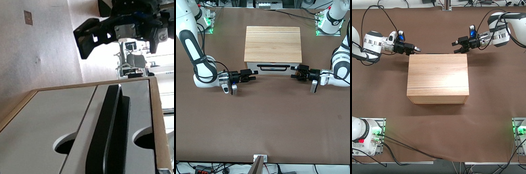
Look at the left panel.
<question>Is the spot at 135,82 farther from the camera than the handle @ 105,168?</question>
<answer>yes</answer>
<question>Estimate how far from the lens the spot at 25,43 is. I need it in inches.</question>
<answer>17.3 inches</answer>
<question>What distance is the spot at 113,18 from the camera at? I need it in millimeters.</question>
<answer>397 millimeters</answer>
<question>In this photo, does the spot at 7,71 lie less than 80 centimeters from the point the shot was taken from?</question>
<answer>yes</answer>
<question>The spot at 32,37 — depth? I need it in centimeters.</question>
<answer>46.9 centimeters</answer>
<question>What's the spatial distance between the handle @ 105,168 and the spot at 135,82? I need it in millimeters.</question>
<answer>228 millimeters</answer>
